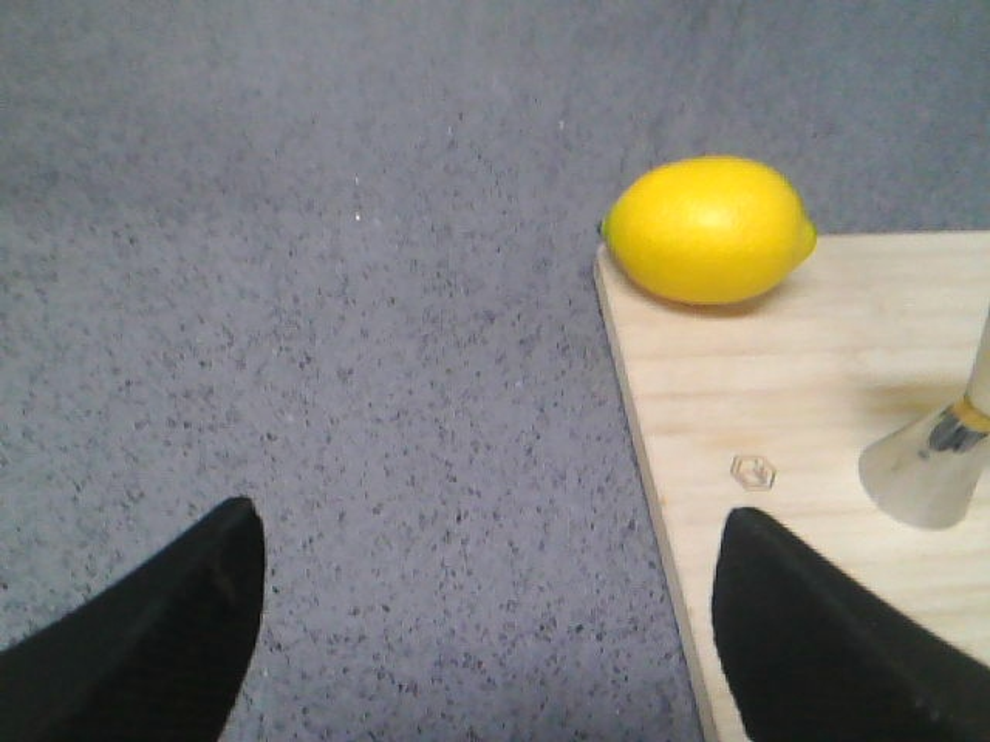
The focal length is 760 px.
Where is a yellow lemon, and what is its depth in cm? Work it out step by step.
Pixel: (709, 231)
Opposite edges: (630, 277), (788, 183)
Size in pixels = sqrt((788 - 630)^2 + (277 - 183)^2) = 184 px
Real size: about 7.6 cm
Distance = focal length * real size / size in pixels = 760 * 7.6 / 184 = 31.4 cm
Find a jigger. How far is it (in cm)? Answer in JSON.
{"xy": [919, 472], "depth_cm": 28.5}
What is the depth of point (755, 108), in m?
0.502
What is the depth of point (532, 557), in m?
0.295
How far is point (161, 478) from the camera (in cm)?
31.1
